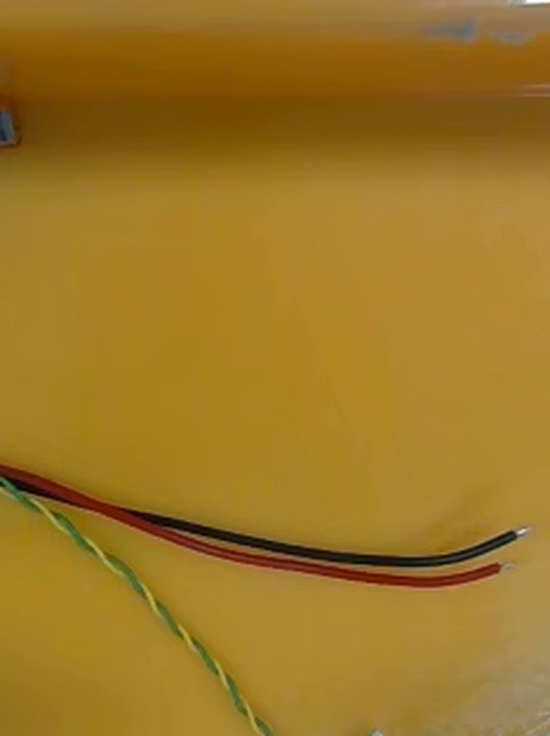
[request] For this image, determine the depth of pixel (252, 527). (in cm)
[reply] 17.4
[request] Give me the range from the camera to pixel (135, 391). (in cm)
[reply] 16.7
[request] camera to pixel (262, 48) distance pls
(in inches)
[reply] 3.8
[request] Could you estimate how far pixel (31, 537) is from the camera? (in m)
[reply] 0.173
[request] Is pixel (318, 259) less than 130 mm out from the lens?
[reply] no
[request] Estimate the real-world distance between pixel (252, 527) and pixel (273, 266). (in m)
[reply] 0.049
